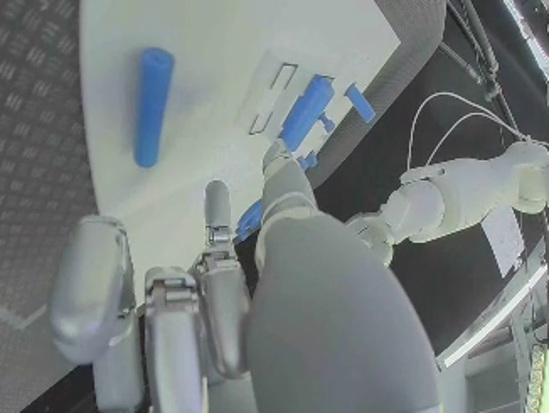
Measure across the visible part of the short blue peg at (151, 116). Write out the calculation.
Physical span ≈ 5.0 cm
Opposite edges: (147, 168), (157, 47)
Apparent span = sqrt((157 - 147)^2 + (168 - 47)^2) = 121 px
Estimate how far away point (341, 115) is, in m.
0.338
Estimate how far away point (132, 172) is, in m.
0.126
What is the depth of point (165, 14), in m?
0.070
